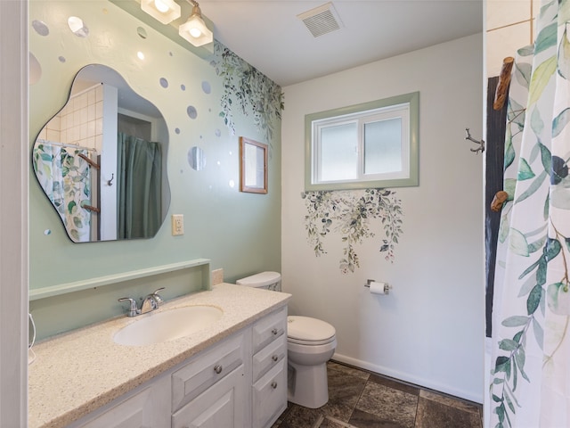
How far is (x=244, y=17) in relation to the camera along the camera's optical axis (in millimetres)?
1601

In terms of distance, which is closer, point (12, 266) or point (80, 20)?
point (12, 266)

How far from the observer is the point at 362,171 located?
2.21m

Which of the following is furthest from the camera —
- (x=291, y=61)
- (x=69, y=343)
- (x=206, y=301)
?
(x=291, y=61)

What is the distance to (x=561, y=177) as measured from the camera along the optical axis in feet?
1.24

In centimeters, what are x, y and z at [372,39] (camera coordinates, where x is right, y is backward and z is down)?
(61, -181, -120)

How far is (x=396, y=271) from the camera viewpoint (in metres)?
2.01

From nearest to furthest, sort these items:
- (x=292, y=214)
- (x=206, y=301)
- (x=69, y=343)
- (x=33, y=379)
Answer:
(x=33, y=379), (x=69, y=343), (x=206, y=301), (x=292, y=214)

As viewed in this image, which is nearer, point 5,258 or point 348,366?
point 5,258

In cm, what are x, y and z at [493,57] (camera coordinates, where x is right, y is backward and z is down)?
(72, -91, -54)

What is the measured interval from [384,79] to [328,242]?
137cm

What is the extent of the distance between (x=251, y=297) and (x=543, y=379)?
1283mm

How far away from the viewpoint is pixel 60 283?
106cm

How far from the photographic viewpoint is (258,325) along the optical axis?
132cm

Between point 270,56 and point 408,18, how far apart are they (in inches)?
37.7

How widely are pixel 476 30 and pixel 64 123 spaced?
7.79 feet

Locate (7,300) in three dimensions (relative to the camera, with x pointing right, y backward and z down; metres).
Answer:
(-0.34, -0.33, 0.11)

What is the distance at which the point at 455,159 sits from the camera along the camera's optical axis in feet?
5.96

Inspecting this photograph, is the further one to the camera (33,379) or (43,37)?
(43,37)

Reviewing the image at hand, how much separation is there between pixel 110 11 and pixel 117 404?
1.61 meters

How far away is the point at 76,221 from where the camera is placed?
3.66 feet

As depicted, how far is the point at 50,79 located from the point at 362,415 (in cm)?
236

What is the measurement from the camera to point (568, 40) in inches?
15.3
